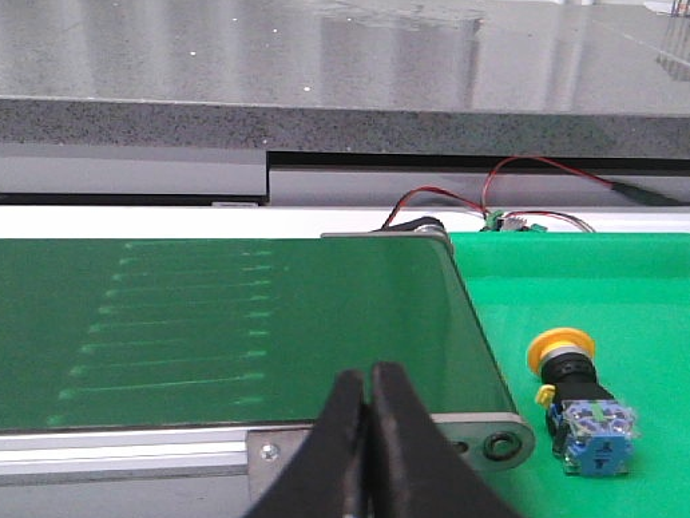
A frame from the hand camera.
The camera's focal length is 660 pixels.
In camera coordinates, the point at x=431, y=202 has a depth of 58.2 cm.
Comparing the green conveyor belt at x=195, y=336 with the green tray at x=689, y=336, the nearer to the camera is the green conveyor belt.
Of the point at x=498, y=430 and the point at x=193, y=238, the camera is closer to the point at x=498, y=430.
